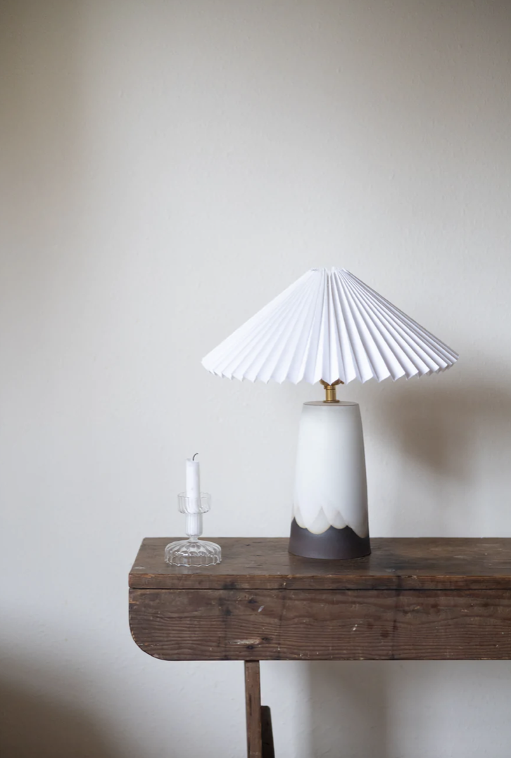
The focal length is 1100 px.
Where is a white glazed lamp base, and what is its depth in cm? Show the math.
Pixel: (330, 484)
Edge pixels: (330, 557), (331, 403)
Span in the image = sqrt((331 - 330)^2 + (557 - 403)^2) = 154 px
Physical span ≈ 24.1 cm
Distance from the camera = focal length * physical span / span in the image = 1100 * 24.1 / 154 = 172.1 cm
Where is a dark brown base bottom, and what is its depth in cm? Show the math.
Pixel: (328, 543)
Edge pixels: (289, 541), (369, 546)
Span in the image = sqrt((369 - 289)^2 + (546 - 541)^2) = 80 px
Physical span ≈ 12.6 cm
Distance from the camera = focal length * physical span / span in the image = 1100 * 12.6 / 80 = 173.2 cm
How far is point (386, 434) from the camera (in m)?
2.066
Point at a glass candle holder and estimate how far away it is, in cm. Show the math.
Pixel: (193, 532)
Edge pixels: (192, 565), (194, 497)
Span in the image = sqrt((194 - 192)^2 + (565 - 497)^2) = 68 px
Physical span ≈ 10.6 cm
Distance from the camera = focal length * physical span / span in the image = 1100 * 10.6 / 68 = 171.5 cm
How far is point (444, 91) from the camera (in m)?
2.043
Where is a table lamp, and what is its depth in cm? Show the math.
Pixel: (329, 357)
Edge pixels: (329, 271), (329, 557)
Span in the image = 557 - 271 = 286 px
Physical span ≈ 43.9 cm
Distance from the camera = focal length * physical span / span in the image = 1100 * 43.9 / 286 = 168.8 cm
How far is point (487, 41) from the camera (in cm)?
204.0
